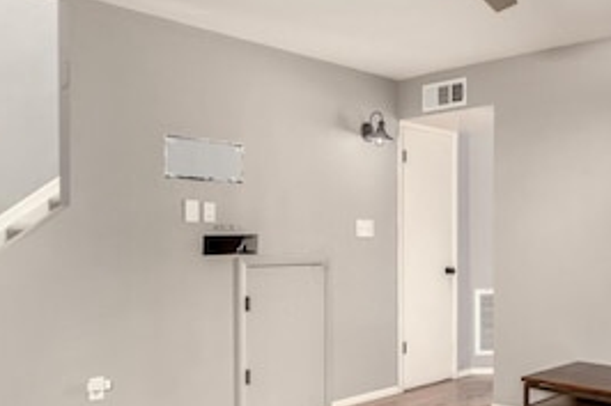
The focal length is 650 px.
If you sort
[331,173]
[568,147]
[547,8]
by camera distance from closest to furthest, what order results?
[547,8]
[568,147]
[331,173]

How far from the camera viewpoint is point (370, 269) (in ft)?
17.7

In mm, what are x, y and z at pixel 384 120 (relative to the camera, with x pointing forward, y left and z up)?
(5525, -704, 690)

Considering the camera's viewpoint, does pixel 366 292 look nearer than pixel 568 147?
No

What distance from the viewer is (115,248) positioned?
4169 mm

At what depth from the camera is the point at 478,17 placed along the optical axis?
3895 millimetres

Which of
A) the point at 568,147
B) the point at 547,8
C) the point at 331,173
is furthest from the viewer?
the point at 331,173

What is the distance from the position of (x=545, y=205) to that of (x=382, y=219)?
147cm

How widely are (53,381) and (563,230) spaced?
3355mm

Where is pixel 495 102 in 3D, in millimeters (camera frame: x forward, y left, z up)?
(4920, -1488, 782)

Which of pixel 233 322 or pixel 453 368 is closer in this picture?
pixel 233 322

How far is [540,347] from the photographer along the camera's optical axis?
14.8 ft

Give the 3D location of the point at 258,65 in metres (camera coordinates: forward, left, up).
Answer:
(4.84, 0.29, 0.97)

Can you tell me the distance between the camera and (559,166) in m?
4.46

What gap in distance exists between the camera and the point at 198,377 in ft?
14.6

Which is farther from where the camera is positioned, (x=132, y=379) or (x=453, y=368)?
(x=453, y=368)

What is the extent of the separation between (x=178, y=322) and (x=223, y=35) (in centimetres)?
194

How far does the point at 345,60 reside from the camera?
5129mm

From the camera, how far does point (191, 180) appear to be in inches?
177

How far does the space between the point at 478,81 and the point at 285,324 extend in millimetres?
2399

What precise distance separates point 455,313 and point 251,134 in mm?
2651

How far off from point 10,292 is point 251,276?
4.86 feet

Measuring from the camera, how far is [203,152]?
14.9 ft
